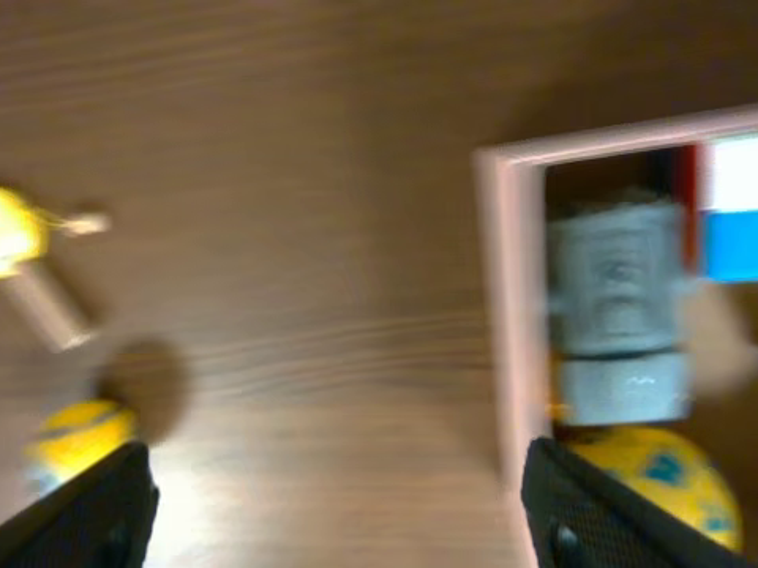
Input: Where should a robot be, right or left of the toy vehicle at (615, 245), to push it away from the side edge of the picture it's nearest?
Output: right
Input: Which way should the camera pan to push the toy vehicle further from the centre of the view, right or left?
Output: left
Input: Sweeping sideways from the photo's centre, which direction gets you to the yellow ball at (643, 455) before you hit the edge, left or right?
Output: right
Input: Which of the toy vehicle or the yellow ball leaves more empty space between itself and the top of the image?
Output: the yellow ball
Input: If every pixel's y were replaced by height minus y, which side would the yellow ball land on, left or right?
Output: right
